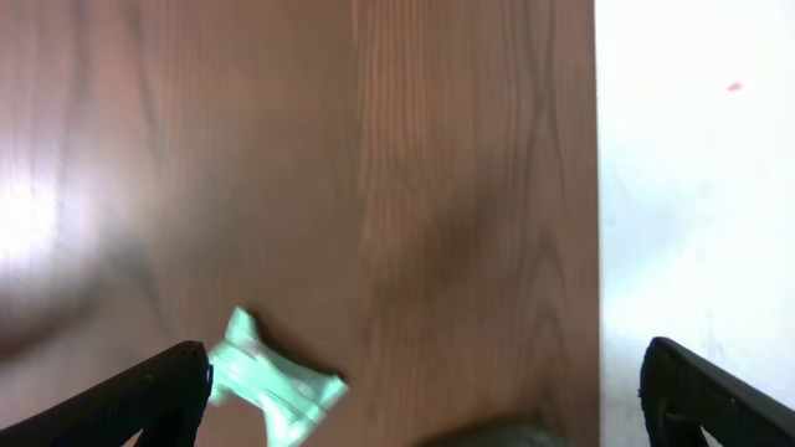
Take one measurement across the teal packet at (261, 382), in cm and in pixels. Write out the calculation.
Real size ≈ 12.4 cm
Edges: (213, 348), (318, 422)
Size in the image = √((318 − 213)² + (422 − 348)²) = 128 px
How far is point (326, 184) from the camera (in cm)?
41.0
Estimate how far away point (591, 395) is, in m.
0.567
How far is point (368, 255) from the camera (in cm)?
43.0
